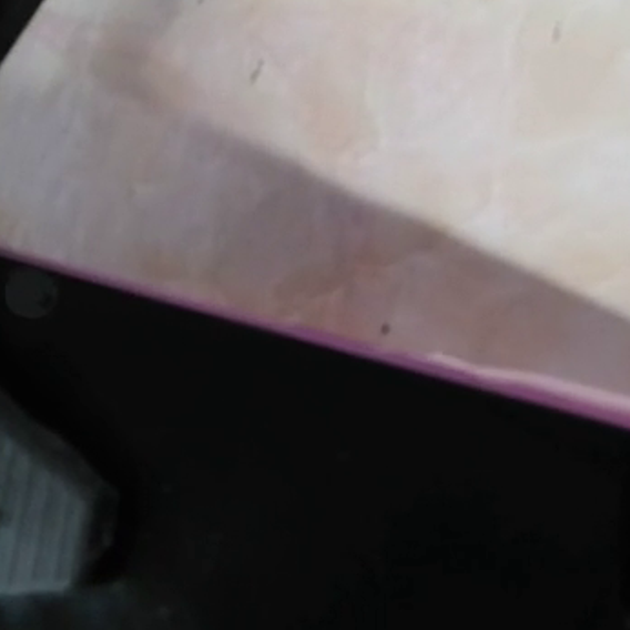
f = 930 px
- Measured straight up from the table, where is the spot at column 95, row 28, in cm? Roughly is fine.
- It's 0 cm up.
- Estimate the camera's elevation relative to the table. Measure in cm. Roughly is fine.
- It's 11 cm up.
